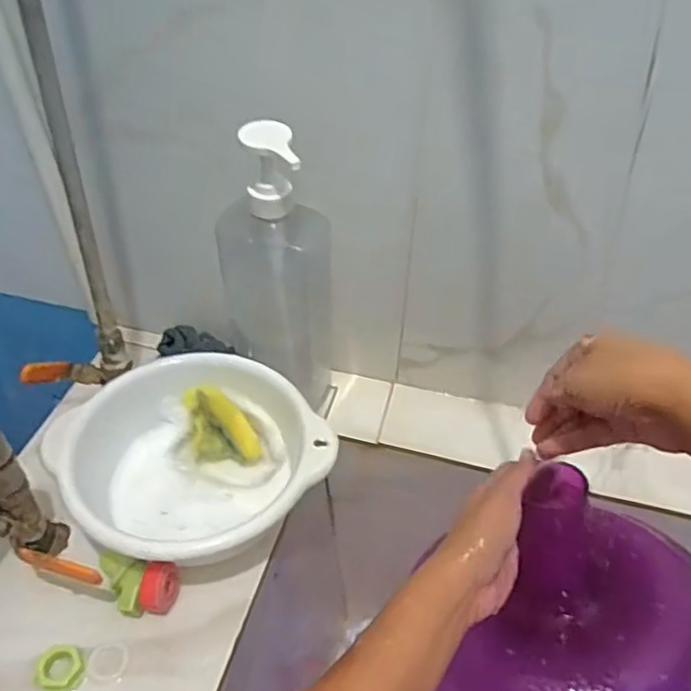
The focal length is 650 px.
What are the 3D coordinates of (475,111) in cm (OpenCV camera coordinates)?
(9.6, -17.1, 48.9)

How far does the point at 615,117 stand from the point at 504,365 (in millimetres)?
251

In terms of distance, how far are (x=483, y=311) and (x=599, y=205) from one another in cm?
14.4

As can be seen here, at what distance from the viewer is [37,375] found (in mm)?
543

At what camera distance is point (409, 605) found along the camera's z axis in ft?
1.216

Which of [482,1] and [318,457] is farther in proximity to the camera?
[318,457]

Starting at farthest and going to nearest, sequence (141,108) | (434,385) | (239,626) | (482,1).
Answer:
(434,385) > (141,108) > (239,626) > (482,1)

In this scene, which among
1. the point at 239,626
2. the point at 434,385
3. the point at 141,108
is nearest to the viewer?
the point at 239,626

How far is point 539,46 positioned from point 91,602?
53.3cm

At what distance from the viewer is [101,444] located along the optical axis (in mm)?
569

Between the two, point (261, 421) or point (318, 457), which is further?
point (261, 421)

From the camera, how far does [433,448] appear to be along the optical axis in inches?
24.83

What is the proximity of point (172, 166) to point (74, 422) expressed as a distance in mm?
246

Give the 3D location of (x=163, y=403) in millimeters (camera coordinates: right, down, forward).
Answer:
(-169, 54, 600)

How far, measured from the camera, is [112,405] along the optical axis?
57.2cm

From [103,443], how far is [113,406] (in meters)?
0.033

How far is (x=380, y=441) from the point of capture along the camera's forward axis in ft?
2.087

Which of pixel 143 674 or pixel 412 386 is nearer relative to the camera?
pixel 143 674

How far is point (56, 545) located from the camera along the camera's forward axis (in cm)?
54.4

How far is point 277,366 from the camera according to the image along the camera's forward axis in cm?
67.4

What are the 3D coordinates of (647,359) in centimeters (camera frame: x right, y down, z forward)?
(15.9, 0.8, 33.7)

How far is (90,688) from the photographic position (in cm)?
46.3

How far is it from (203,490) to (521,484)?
0.279 metres
